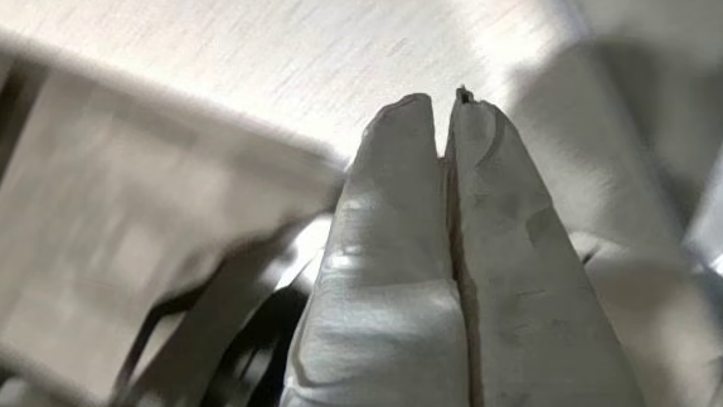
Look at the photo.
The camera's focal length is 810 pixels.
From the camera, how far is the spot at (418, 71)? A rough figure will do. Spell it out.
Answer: four hundred twenty-nine millimetres
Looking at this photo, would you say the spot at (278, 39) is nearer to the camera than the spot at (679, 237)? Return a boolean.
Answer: false
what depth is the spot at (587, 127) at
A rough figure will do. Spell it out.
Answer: four hundred two millimetres
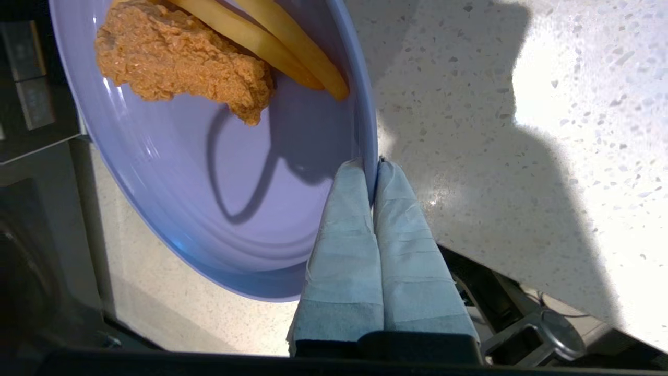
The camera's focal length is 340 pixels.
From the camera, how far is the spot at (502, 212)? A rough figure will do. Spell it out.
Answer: two hundred nineteen millimetres
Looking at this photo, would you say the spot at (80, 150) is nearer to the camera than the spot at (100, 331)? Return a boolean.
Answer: true
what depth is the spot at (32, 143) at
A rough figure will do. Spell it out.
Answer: two hundred twenty-four millimetres
